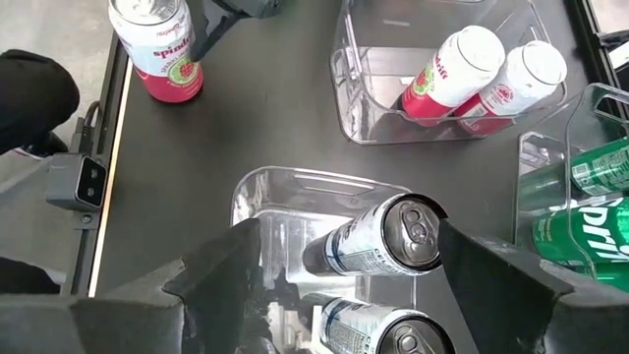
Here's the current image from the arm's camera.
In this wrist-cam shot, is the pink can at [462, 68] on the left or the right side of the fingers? right
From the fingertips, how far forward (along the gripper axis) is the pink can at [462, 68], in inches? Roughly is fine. 10 in
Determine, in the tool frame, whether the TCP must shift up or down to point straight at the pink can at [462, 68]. up
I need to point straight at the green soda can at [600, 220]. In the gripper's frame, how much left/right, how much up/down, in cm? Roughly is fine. right: 29 cm and down: 10 cm
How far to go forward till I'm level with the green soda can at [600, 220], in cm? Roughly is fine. 20 cm
